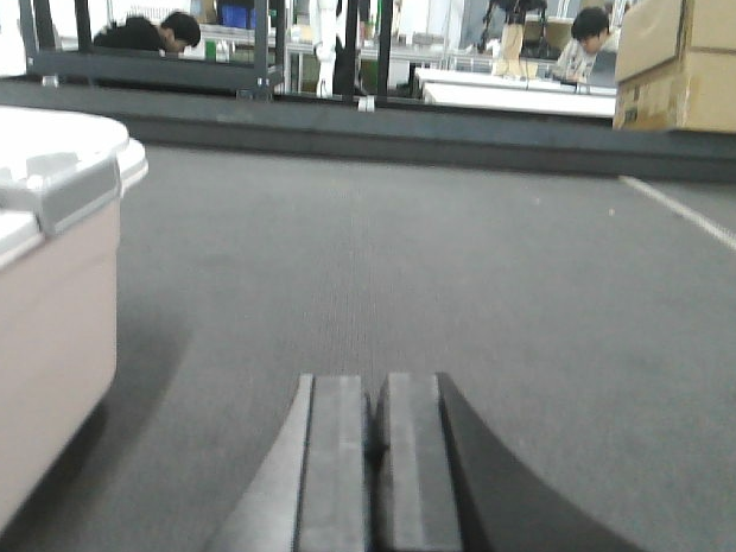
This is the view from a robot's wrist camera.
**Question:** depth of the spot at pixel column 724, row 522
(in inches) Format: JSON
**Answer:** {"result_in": 11.6}

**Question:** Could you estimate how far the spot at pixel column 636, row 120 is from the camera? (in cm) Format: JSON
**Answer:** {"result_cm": 108.0}

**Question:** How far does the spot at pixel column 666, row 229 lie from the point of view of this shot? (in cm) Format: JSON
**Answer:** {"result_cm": 73.0}

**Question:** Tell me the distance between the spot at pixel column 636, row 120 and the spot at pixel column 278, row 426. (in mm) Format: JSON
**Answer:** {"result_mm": 983}

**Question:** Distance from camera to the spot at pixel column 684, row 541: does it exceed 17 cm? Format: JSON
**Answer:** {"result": true}

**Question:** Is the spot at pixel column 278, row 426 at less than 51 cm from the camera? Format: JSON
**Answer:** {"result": true}

